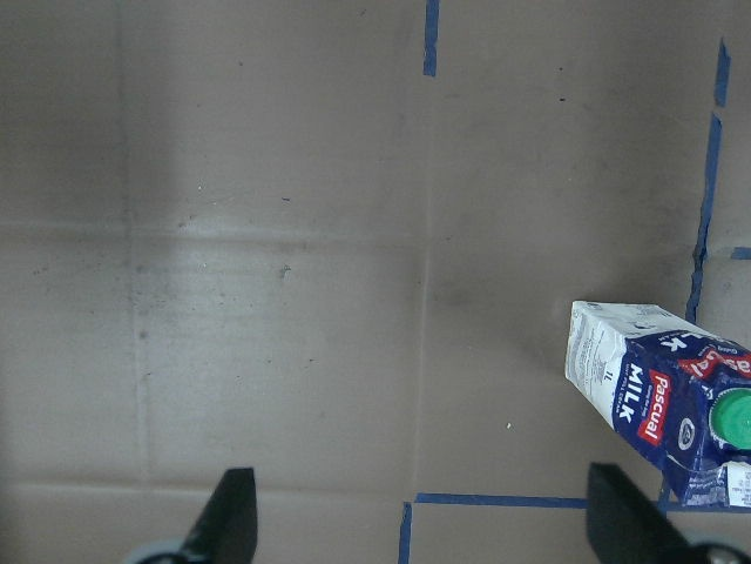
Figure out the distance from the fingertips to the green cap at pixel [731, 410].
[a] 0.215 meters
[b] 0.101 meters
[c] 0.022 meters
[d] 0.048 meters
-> [a]
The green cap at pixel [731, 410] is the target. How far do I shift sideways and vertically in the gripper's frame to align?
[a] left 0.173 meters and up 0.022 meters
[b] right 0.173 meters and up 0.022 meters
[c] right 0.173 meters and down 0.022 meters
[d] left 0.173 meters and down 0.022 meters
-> [c]
